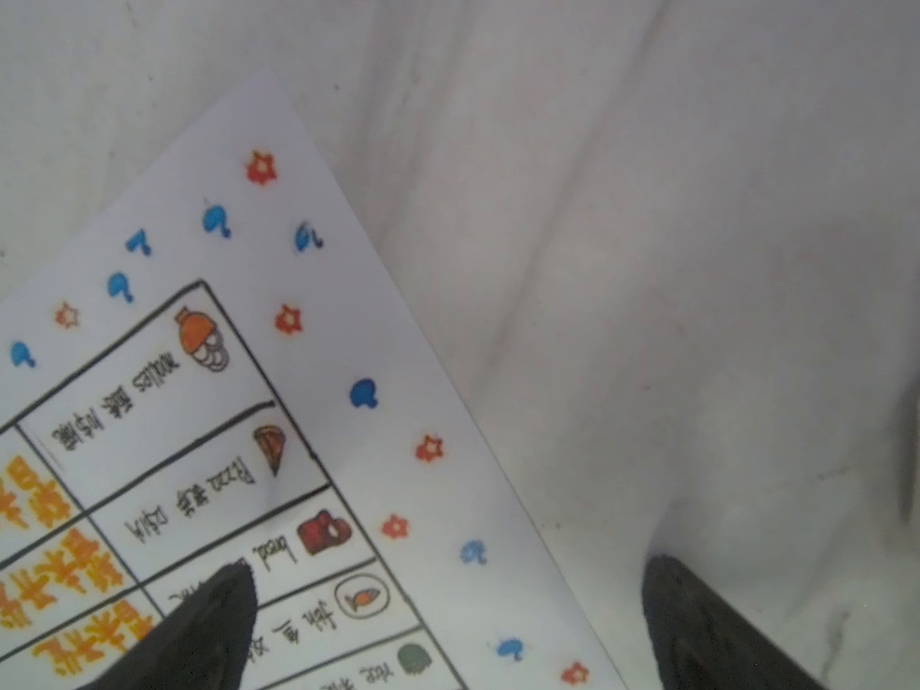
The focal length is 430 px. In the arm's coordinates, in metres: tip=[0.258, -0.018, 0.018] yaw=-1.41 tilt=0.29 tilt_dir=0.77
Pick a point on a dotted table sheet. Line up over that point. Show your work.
Dotted table sheet: pixel (172, 463)
Spot straight below the gripper: (455, 549)
Offset right in the image ≈ -0.076 m
Offset up in the image ≈ 0.015 m
Image right, in the arm's axes = (cos(yaw), sin(yaw)) = (cos(-1.41), sin(-1.41)) = (0.160, -0.987)
Image up, in the arm's axes = (-sin(yaw), cos(yaw)) = (0.987, 0.160)
Move = offset right × image right + offset up × image up = -0.076 × (0.160, -0.987) + 0.015 × (0.987, 0.160) = (0.003, 0.077) m
Goal = tip + move = (0.258, -0.018) + (0.003, 0.077) = (0.261, 0.059) m
Distance to move = √(0.003² + 0.077²) = 0.077 m
Lined up before moving (within 0.02 m)? 0.077 ≥ 0.02, so no
